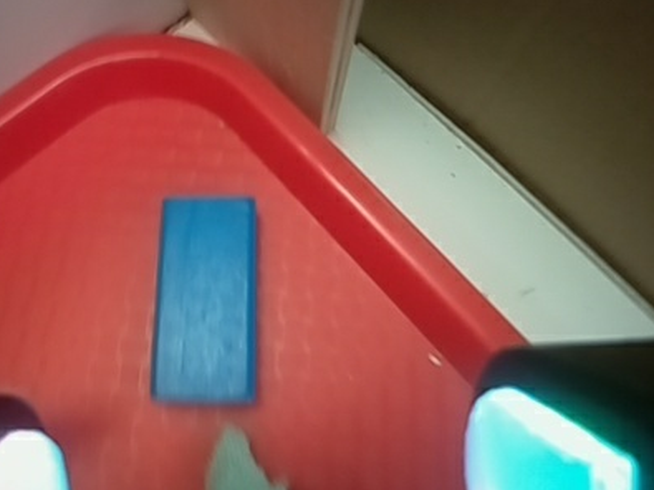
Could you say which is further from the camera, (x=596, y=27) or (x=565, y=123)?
(x=565, y=123)

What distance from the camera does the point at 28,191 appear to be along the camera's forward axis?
18.4 centimetres

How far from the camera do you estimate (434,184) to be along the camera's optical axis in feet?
0.663

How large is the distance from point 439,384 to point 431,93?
0.343 ft

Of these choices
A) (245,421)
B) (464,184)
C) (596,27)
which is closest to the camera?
(596,27)

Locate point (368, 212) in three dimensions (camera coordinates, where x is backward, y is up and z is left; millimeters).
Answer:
(-173, 10, -13)

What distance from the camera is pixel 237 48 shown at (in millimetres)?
197

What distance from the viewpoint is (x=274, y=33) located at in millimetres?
168

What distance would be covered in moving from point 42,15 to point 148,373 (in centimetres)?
12.5

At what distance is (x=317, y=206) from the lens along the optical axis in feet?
0.607

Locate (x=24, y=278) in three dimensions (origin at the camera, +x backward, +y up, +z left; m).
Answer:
(-0.175, -0.012, 0.102)

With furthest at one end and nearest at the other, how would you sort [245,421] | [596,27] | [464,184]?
[464,184]
[245,421]
[596,27]

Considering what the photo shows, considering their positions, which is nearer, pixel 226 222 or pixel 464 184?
pixel 226 222

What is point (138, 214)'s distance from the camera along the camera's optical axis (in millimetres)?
184

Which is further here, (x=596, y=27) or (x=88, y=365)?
(x=88, y=365)

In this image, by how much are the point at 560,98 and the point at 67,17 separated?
0.537ft

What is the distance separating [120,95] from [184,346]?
100mm

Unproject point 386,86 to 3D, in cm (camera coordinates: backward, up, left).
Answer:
(-21.1, 6.1, -2.4)

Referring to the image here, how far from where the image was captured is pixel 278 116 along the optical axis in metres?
0.180

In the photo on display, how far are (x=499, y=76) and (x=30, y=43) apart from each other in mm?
158

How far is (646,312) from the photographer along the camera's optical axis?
0.645 ft

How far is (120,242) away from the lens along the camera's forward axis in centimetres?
18.1

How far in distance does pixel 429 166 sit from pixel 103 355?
0.430 ft
